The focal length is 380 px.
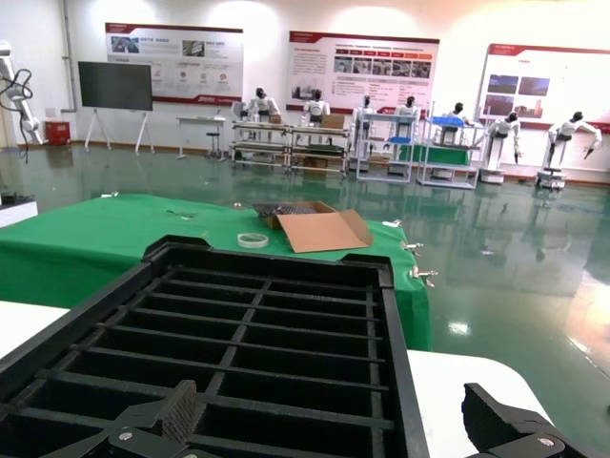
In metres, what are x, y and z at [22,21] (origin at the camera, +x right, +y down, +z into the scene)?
(-4.356, -3.213, 5.663)

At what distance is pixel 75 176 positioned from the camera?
15.458ft

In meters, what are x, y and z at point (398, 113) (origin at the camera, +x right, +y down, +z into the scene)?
(1.411, -1.818, 5.728)

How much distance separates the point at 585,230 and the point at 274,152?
170.02 inches

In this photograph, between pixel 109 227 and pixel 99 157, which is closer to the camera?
pixel 109 227

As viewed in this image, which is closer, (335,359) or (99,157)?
(335,359)

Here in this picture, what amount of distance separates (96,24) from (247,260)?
749.2 cm

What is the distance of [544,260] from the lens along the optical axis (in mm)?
3306

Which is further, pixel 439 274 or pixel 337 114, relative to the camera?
pixel 337 114

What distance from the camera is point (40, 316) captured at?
58.5 cm

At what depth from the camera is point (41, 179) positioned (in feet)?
14.700

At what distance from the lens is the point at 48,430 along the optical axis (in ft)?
0.880

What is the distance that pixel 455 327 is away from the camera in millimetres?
2218

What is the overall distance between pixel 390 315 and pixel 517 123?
20.112 feet

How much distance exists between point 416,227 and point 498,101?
3305mm

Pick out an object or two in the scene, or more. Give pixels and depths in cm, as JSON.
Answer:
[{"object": "glossy green floor", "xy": [496, 259], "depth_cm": 326.7}, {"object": "opened cardboard carton", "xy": [319, 230], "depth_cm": 93.4}, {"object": "crate", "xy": [277, 316], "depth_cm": 43.6}]

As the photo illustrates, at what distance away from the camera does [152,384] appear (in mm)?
334

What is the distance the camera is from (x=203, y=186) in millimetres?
4761
